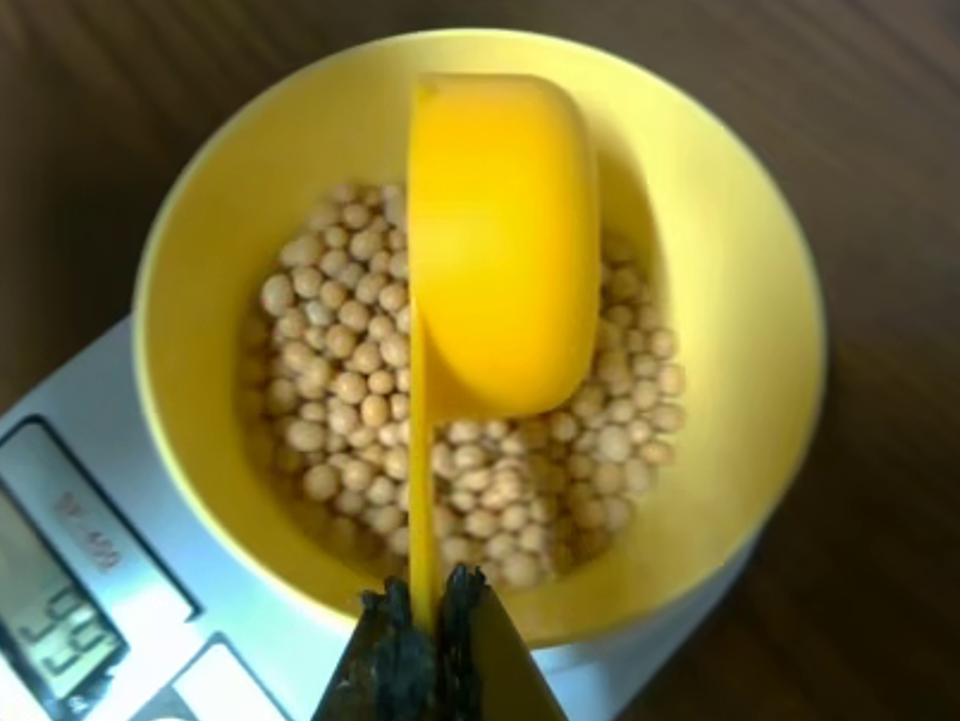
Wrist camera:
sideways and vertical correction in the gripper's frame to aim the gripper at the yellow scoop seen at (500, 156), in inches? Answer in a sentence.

Aligning the claw with the yellow scoop seen at (500, 156) in the tool frame takes 0.5 in to the right and 2.1 in up.

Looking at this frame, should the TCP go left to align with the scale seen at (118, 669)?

yes

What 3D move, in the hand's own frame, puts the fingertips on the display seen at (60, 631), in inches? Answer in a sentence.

Measured from the fingertips in the tool frame, the display seen at (60, 631) lies 3.2 in to the left, 2.2 in down and 2.6 in forward.

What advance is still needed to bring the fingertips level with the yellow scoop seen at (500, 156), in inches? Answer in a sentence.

To be level with the yellow scoop seen at (500, 156), the gripper must still advance 2.0 in.

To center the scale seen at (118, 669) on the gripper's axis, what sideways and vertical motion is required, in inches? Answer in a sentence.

In the gripper's frame, pointing the fingers straight at the scale seen at (118, 669) calls for a shift of 2.6 in to the left and 2.4 in down.

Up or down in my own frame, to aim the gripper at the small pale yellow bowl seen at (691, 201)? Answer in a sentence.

For pointing at the small pale yellow bowl seen at (691, 201), the required vertical shift in the tool frame is up.

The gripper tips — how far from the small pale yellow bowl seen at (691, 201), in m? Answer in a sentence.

Distance from the claw tips to the small pale yellow bowl seen at (691, 201) is estimated at 0.105 m.

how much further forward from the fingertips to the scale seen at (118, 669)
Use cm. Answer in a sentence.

For the fingertips to be even with the scale seen at (118, 669), the arm must advance 5.9 cm.

